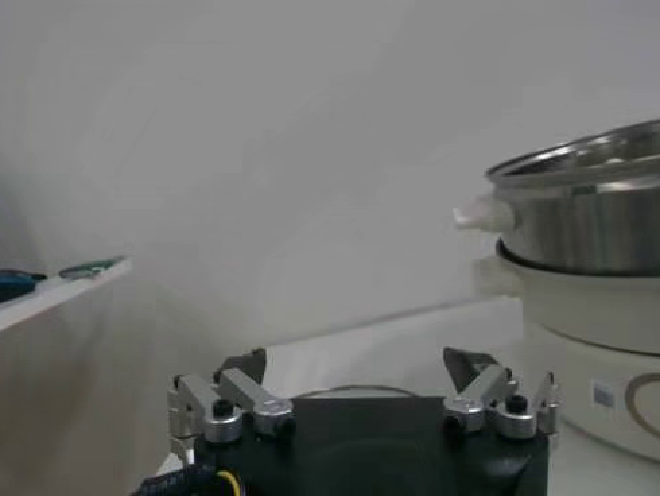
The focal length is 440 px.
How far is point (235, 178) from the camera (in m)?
0.713
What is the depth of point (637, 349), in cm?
29.5
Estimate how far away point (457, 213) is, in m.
0.389
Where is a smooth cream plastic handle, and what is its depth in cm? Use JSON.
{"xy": [488, 216], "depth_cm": 36.8}
